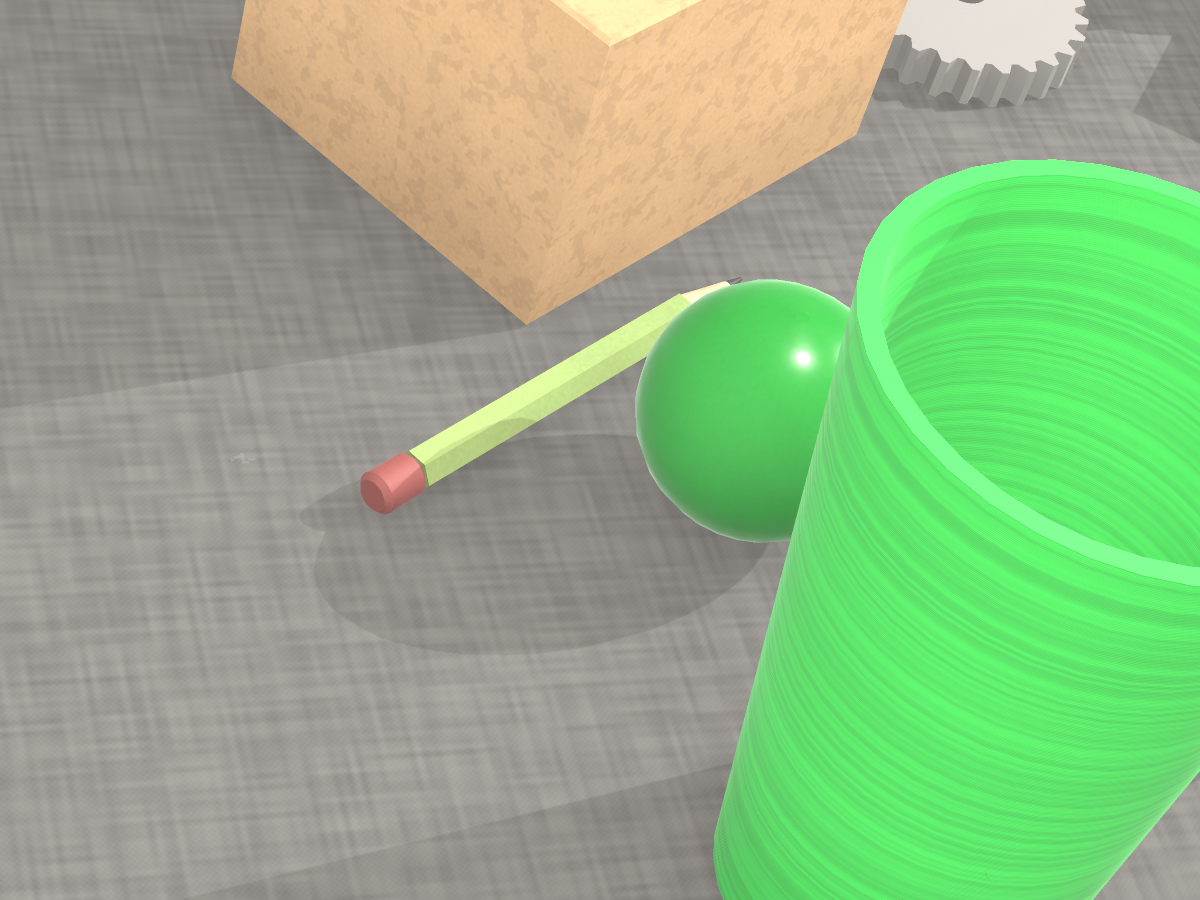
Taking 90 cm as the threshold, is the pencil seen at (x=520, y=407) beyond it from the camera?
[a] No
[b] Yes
a

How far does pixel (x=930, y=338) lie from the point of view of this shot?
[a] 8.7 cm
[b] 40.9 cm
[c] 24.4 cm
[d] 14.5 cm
b

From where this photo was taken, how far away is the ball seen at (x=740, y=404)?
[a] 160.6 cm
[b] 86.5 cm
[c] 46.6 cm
c

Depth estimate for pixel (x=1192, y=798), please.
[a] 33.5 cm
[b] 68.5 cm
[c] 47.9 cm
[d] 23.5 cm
c

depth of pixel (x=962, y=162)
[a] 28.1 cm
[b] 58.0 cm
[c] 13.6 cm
b

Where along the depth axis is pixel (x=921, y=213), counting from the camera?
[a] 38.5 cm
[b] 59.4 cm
a

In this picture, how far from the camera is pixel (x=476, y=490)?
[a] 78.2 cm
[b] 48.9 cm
b

